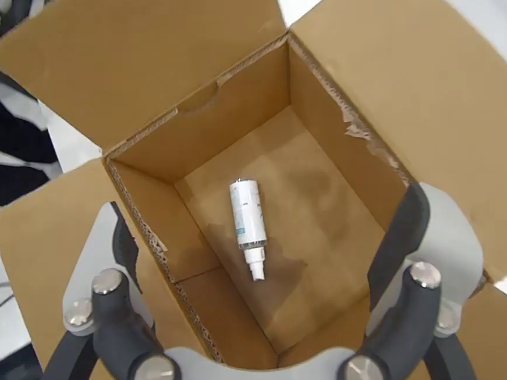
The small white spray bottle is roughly 0.038 metres across.
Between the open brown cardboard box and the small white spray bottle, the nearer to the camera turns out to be the open brown cardboard box.
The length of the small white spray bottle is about 0.133 metres.
